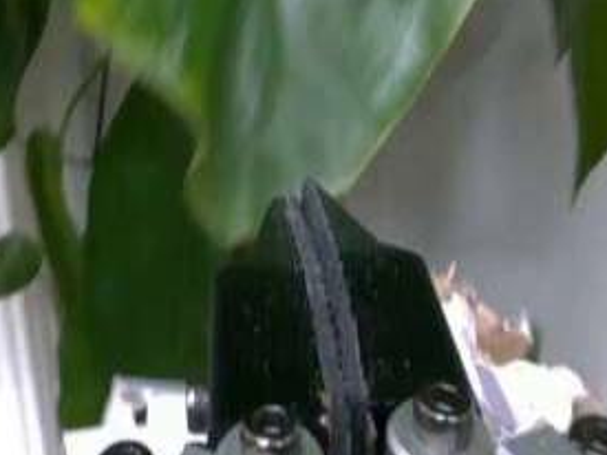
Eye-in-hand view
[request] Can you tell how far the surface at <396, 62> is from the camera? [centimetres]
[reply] 22.8 centimetres
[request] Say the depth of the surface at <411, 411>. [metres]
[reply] 0.101 metres
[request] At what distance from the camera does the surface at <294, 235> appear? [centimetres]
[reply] 13.0 centimetres
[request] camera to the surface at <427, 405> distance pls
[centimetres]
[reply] 9.9 centimetres
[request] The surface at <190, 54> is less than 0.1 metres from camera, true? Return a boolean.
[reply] false
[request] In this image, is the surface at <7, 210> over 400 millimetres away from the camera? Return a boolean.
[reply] true
